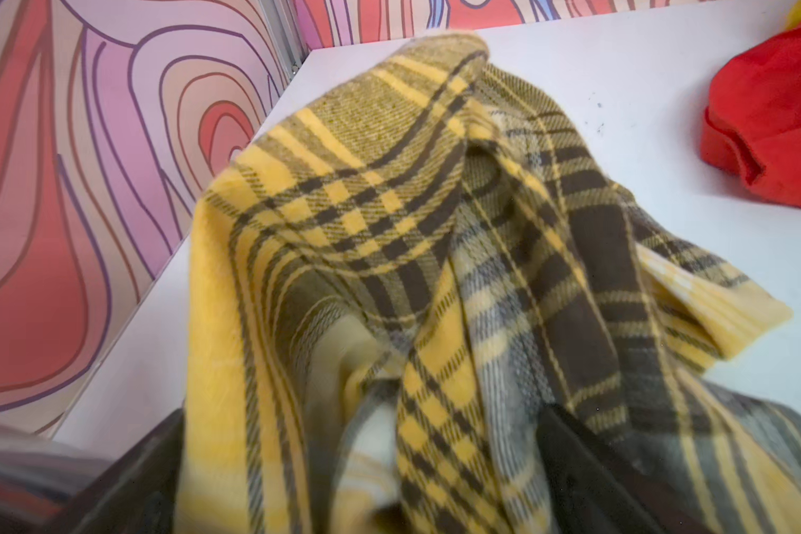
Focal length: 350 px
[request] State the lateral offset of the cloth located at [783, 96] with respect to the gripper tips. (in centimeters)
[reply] Right by 28.5cm.
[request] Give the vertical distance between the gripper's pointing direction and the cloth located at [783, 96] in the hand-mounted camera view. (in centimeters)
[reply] Up by 5.6cm.
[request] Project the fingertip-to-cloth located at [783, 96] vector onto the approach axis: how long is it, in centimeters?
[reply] 18.5cm.
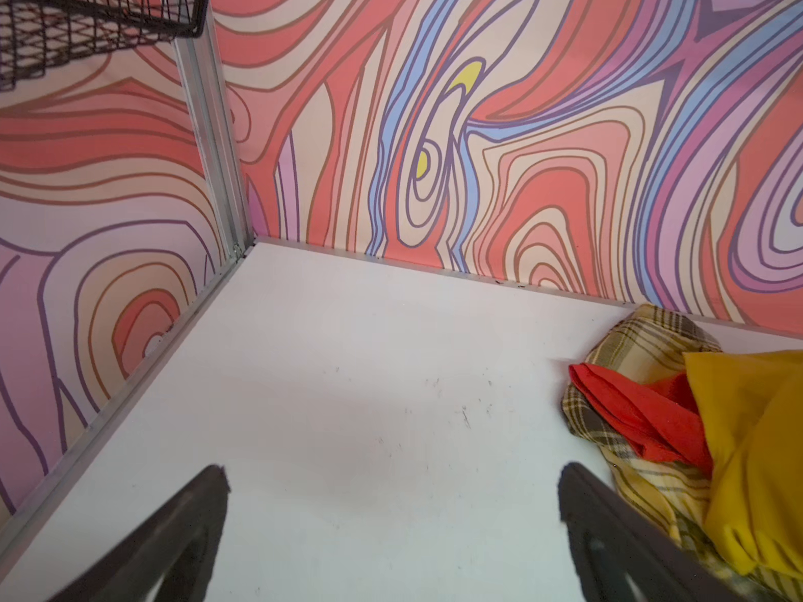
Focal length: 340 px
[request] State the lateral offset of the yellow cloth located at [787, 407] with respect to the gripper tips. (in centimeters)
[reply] Right by 27.7cm.
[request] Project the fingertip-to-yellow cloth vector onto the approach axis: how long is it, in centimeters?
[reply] 11.3cm.
